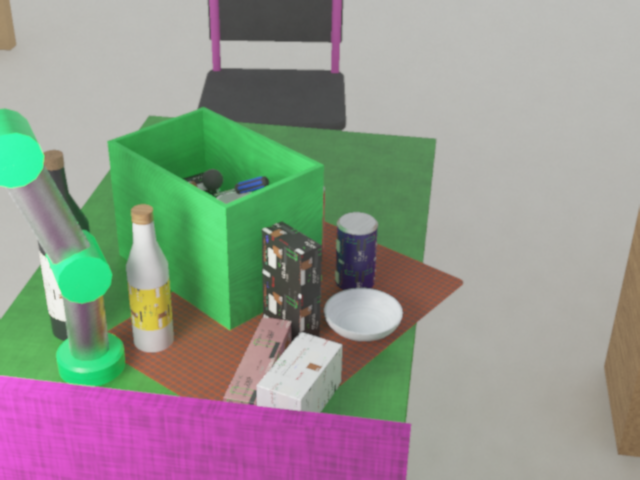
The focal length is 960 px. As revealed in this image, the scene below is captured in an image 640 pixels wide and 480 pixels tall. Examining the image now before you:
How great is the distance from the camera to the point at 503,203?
330.9cm

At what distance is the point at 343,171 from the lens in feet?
6.430

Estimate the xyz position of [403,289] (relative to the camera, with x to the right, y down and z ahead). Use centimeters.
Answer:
(14.0, 8.3, 160.3)

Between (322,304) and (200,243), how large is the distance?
0.232m

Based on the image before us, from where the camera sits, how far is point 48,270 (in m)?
1.406

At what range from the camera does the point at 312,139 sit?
6.838 ft

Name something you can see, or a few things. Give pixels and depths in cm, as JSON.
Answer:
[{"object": "ball", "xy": [212, 179], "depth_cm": 159.1}, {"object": "bowl", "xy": [363, 314], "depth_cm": 153.5}]

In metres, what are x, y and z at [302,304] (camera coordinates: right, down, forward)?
(-0.026, 0.096, 1.424)

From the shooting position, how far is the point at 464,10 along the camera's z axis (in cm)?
506.2

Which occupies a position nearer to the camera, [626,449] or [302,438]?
[302,438]

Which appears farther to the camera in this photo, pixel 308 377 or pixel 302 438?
pixel 308 377

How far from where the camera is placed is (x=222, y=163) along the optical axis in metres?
1.689

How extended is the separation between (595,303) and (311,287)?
1.617 metres

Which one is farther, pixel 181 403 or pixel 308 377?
pixel 308 377

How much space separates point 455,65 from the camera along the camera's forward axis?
14.415 ft

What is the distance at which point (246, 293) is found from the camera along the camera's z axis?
58.75 inches

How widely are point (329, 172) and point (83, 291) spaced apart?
2.518 feet

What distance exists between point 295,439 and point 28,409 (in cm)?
27.3
